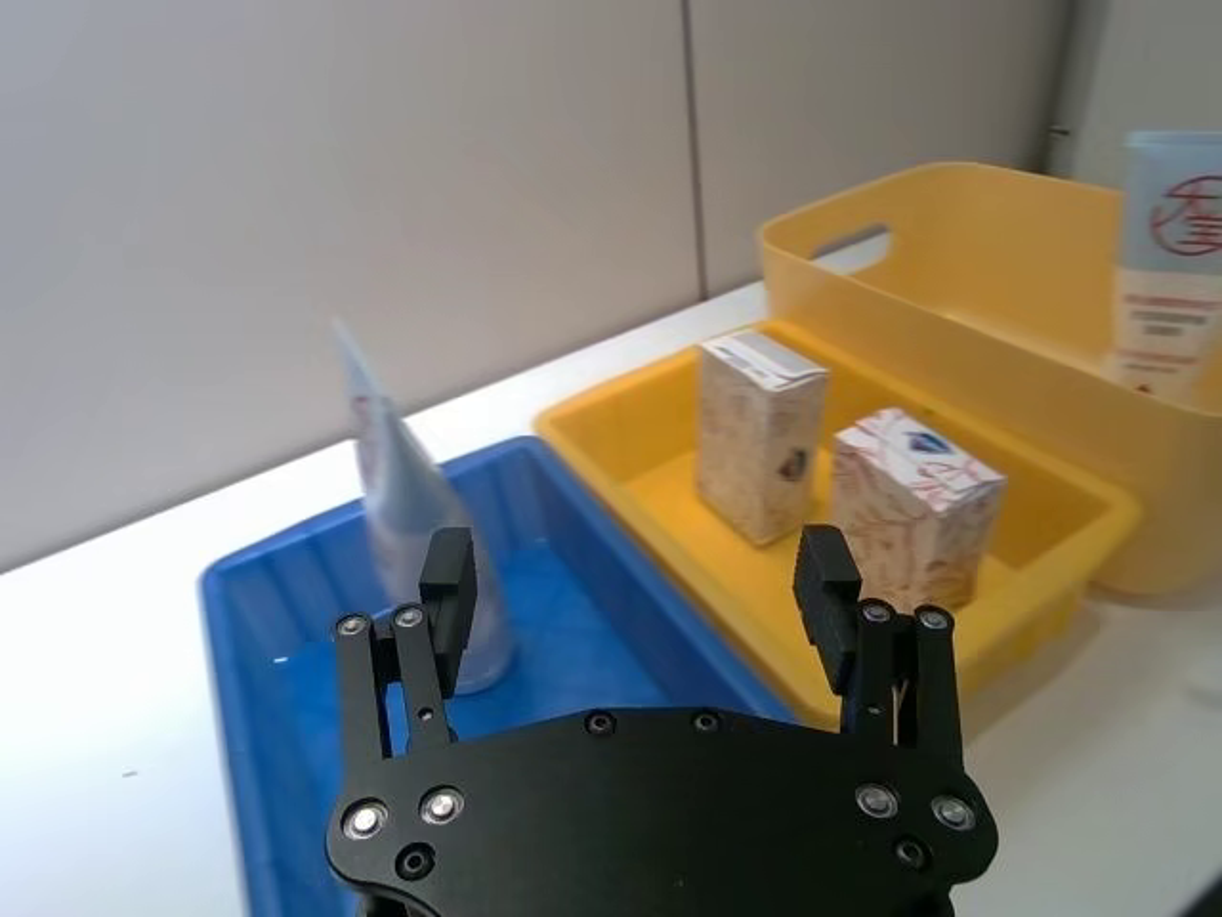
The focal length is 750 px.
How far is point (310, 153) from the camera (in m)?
0.439
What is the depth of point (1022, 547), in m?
0.361
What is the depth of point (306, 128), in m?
0.432
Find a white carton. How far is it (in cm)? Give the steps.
Pixel: (913, 501)
Opposite edges: (833, 489), (988, 537)
Apparent size = √((988 - 833)² + (537 - 489)²) = 162 px
Physical size ≈ 6.5 cm
Depth = focal length · physical size / apparent size = 750 · 6.5 / 162 = 30.1 cm
